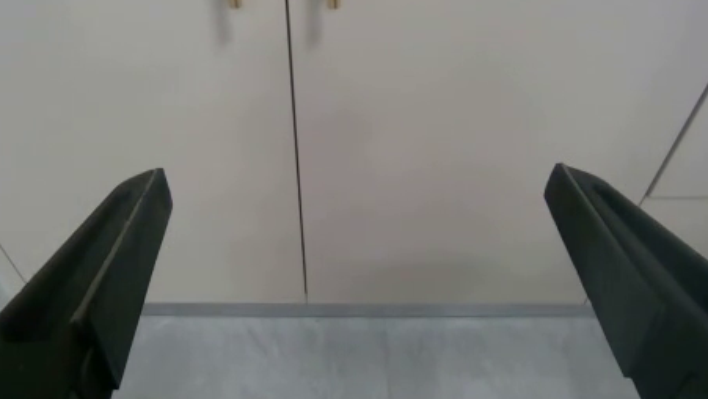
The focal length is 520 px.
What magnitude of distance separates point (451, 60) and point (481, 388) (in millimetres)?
492

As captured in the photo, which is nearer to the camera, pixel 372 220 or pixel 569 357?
pixel 372 220

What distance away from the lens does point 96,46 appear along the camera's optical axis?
431 mm

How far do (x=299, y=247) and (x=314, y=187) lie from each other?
10.0cm

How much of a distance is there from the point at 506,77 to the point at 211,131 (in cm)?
28.2

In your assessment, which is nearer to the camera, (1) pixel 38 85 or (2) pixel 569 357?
(1) pixel 38 85

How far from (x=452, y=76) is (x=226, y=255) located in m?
0.344

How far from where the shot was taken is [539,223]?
611mm

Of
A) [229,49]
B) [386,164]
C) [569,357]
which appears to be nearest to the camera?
[229,49]

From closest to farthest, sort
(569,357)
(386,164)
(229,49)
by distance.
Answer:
(229,49) → (386,164) → (569,357)

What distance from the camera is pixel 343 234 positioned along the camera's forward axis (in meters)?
0.607

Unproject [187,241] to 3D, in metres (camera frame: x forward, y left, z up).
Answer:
(0.607, 0.202, -0.050)

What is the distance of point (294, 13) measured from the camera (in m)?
0.419

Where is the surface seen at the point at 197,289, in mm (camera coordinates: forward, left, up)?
(673, 212, -121)

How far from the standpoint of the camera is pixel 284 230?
59.9 cm

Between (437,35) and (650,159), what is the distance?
28.0 centimetres

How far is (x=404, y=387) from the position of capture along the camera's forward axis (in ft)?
2.406

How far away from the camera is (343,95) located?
0.475 meters

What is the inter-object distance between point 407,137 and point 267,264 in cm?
25.2

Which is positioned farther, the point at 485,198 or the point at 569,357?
the point at 569,357

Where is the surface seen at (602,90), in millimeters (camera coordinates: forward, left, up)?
(488, -228, 101)

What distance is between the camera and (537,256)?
0.651 m

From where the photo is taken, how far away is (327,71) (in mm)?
457
